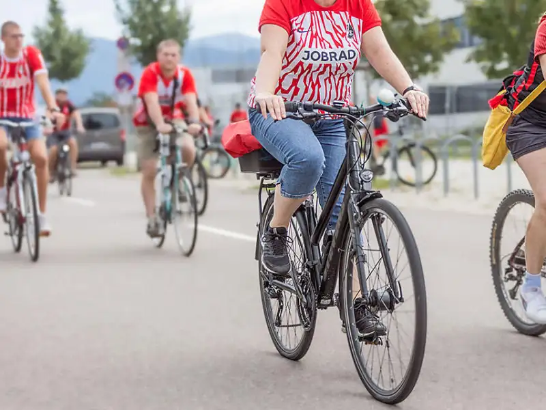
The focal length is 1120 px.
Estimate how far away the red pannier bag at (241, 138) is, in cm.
515.2
